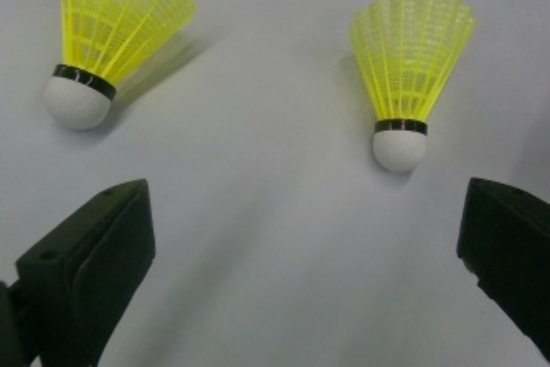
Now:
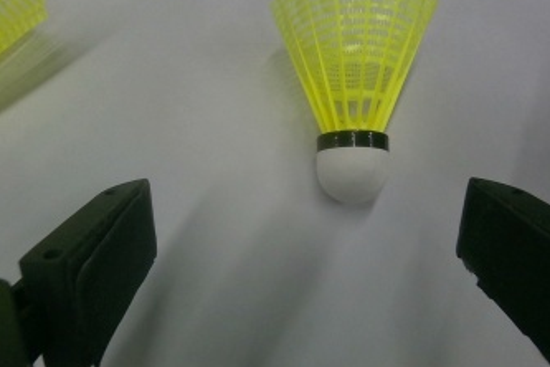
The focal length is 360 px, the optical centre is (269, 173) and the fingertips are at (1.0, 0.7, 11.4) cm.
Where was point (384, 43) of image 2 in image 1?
[431, 60]
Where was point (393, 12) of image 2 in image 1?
[440, 39]
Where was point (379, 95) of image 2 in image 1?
[424, 96]
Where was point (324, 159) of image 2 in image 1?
[379, 138]
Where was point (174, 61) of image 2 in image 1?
[270, 58]
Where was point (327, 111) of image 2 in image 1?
[386, 104]
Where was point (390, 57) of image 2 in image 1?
[435, 70]
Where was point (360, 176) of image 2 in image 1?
[405, 150]
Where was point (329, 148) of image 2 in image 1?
[384, 131]
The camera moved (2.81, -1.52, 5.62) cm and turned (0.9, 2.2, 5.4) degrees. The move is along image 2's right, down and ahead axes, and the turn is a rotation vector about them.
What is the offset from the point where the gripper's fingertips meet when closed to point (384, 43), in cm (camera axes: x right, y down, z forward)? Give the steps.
Same point in image 1: (431, 60)
Lens distortion: small, but the parallax is too slight for a reliable depth
Depth by eye ≈ 12.4 cm
Right of the camera = (x − centre x) × depth ÷ focal length = (384 − 269) × 12.4 ÷ 360 = 4.0 cm
Down from the camera = (y − centre y) × depth ÷ focal length = (43 − 173) × 12.4 ÷ 360 = -4.5 cm
From the fingertips = (right, down, depth) − fingertips = (4.0, -4.5, 12.4) − (1.0, 0.7, 11.4) = (3.0, -5.2, 1.0) cm
Between the fingers? no
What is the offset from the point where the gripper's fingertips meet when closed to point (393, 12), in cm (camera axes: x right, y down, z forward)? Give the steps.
Same point in image 1: (440, 39)
Lens distortion: small
With the camera's turn undone = (440, 39) rotated by (-0.9, -2.2, -5.4) degrees = (410, 33)
Parallax in y = 33 − 12 = 21 px
Pixels from centre = 33 − 173 = -140 px
Depth = (focal length × move down − pixels from centre × move ahead) ÷ parallax = (360 × (-1.52) − (-140) × 5.62) ÷ 21 = (-547.2 − (-786.8)) ÷ 21 = 239.6 ÷ 21 = 11.4 cm
Right of the camera = (x − centre x) × depth ÷ focal length = (393 − 269) × 11.4 ÷ 360 = 3.9 cm
Down from the camera = (y − centre y) × depth ÷ focal length = (12 − 173) × 11.4 ÷ 360 = -5.1 cm
From the fingertips = (right, down, depth) − fingertips = (3.9, -5.1, 11.4) − (1.0, 0.7, 11.4) = (2.9, -5.8, 0.0) cm
Between the fingers? no
